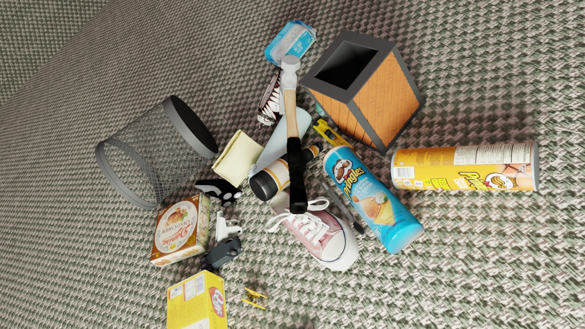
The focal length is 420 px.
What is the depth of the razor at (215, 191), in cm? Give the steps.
Opposite edges: (197, 180), (231, 205)
Real size across the view ≈ 10.1 cm
Size in pixels = √((231 − 197)² + (205 − 180)²) = 42 px
Depth = focal length × real size ÷ size in pixels = 420 × 10.1 ÷ 42 = 101.0 cm
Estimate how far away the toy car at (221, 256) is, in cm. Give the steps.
Opposite edges: (200, 267), (240, 242)
Real size across the view ≈ 10.2 cm
Size in pixels = √((240 − 200)² + (267 − 242)²) = 47 px
Depth = focal length × real size ÷ size in pixels = 420 × 10.2 ÷ 47 = 91.1 cm
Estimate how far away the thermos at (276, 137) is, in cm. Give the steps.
Opposite edges: (298, 106), (259, 171)
Real size across the view ≈ 17.1 cm
Size in pixels = √((298 − 259)² + (171 − 106)²) = 76 px
Depth = focal length × real size ÷ size in pixels = 420 × 17.1 ÷ 76 = 94.5 cm
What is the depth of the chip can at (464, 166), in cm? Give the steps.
Opposite edges: (390, 166), (539, 166)
Real size across the view ≈ 24.5 cm
Size in pixels = 539 − 390 = 149 px
Depth = focal length × real size ÷ size in pixels = 420 × 24.5 ÷ 149 = 69.1 cm
